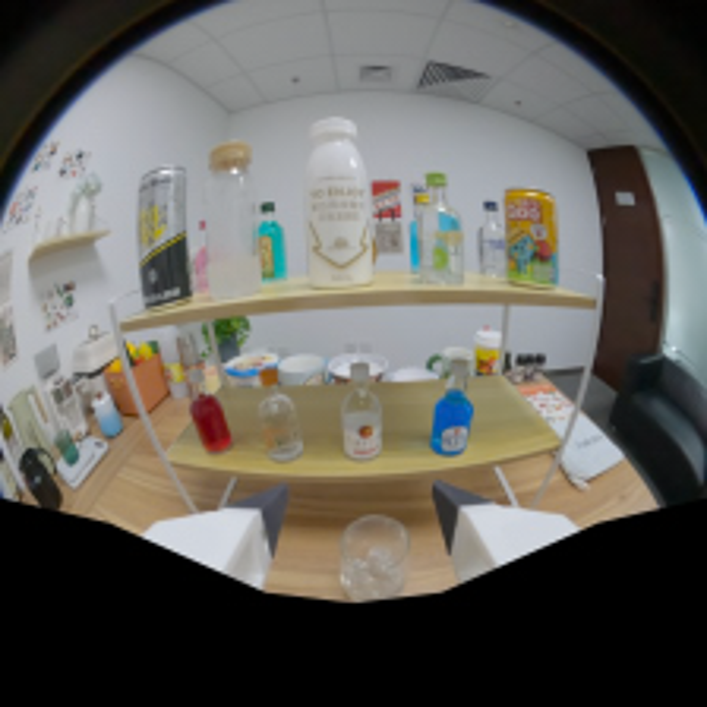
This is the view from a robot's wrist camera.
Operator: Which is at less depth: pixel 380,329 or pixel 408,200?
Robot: Depth-wise, of pixel 380,329 and pixel 408,200, the nearer is pixel 408,200.
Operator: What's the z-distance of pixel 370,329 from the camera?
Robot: From the lens, pixel 370,329 is about 82.8 inches away.
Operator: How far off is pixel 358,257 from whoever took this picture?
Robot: In this image, the depth of pixel 358,257 is roughly 7.8 inches.
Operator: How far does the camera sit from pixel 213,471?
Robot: The z-distance from the camera to pixel 213,471 is 10.0 inches.
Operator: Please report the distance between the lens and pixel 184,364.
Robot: The camera is separated from pixel 184,364 by 26.2 inches.
